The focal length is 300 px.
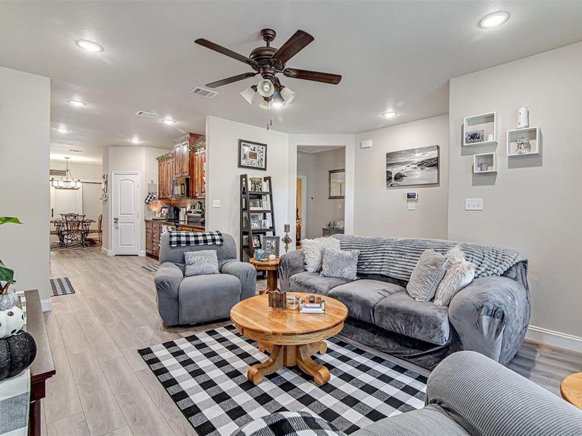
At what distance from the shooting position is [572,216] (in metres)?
2.58

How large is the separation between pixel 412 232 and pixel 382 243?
1815 millimetres

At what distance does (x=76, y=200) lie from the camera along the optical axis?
11057mm

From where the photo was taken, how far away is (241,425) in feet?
5.58

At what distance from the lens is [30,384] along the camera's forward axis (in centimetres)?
106

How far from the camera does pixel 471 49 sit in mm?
2678

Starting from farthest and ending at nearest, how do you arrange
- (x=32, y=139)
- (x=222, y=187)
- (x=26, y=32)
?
(x=222, y=187), (x=32, y=139), (x=26, y=32)

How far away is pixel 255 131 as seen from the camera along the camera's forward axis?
545 cm

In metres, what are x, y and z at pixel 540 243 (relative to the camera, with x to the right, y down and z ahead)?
(2.34, 0.24, 2.75)

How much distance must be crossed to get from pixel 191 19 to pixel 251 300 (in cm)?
228

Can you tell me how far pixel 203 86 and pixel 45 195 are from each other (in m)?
2.21

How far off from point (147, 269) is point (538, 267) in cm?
606

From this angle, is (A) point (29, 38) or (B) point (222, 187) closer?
(A) point (29, 38)

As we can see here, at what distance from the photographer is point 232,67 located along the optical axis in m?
3.17

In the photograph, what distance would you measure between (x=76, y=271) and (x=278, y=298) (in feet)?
17.3

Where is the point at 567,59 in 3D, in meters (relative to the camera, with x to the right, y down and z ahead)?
(2.47, -1.42, 2.60)

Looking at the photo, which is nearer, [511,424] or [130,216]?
[511,424]

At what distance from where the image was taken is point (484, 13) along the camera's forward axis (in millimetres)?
2193

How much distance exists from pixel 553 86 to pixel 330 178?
5.20 m

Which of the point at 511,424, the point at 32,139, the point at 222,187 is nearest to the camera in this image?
the point at 511,424

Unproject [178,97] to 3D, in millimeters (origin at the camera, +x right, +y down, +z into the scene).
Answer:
(-1475, -1589, 4104)

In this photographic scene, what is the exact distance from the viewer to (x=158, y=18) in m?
2.40

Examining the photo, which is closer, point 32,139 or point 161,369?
point 161,369
